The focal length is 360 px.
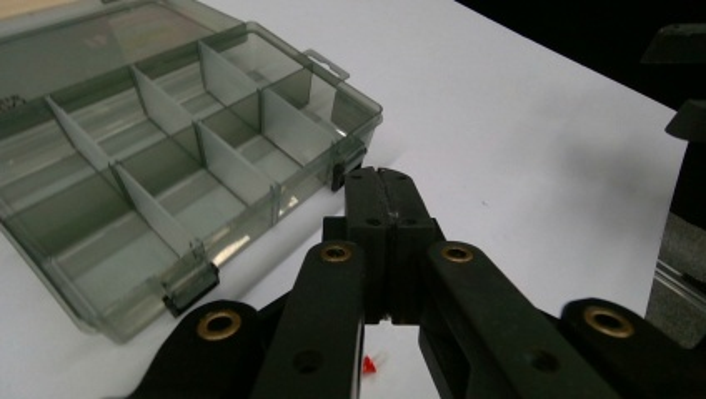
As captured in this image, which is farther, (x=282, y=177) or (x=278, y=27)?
(x=278, y=27)

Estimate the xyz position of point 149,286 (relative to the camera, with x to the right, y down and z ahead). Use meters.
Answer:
(-0.084, 0.036, 0.147)

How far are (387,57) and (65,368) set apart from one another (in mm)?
332

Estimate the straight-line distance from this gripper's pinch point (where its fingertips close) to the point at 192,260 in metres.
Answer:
0.098

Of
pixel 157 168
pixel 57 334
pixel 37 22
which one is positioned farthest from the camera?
pixel 37 22

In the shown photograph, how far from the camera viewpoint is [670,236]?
1233 mm

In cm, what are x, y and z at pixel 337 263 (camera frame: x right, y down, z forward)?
(-0.3, 1.3, 7.2)

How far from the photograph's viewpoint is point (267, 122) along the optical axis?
9.67 inches

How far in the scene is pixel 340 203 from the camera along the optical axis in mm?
240

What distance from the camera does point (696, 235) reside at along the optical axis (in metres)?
1.252

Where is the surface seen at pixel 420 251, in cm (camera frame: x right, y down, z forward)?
(1.5, 1.2, 8.2)

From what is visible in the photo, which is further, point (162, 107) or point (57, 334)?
point (162, 107)

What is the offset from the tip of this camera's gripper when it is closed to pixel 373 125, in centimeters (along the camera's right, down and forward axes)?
(0.9, -4.4, 13.0)

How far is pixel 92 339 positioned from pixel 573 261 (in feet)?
0.942

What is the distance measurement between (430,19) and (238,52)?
0.809ft

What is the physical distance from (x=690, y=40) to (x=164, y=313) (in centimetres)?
35.1

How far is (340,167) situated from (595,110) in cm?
30.7

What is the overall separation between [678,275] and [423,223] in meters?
1.478

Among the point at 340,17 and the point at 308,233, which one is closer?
the point at 308,233

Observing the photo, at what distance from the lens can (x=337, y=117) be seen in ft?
0.884

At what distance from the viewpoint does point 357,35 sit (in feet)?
1.210

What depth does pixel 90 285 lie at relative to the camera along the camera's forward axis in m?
0.180

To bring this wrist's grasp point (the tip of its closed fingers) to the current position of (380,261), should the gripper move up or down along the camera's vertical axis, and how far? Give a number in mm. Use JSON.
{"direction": "down", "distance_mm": 19}

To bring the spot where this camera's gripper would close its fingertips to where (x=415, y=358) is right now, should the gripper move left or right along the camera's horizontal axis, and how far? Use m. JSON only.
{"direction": "right", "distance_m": 0.028}

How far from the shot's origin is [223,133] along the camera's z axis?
0.744ft

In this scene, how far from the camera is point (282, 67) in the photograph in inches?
10.96

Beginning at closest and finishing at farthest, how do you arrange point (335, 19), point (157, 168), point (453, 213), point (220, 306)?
1. point (220, 306)
2. point (157, 168)
3. point (453, 213)
4. point (335, 19)
